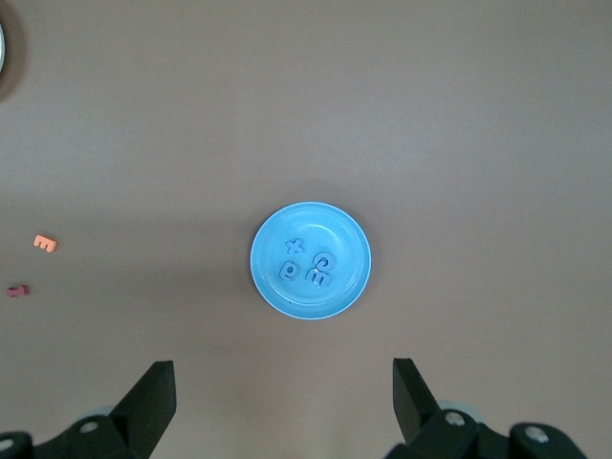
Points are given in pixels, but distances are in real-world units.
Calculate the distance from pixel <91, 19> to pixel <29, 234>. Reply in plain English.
roughly 37.3cm

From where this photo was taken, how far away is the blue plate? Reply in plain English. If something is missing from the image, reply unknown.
The blue plate sits about 61.7cm away.

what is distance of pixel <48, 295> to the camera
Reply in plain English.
64.7cm from the camera.

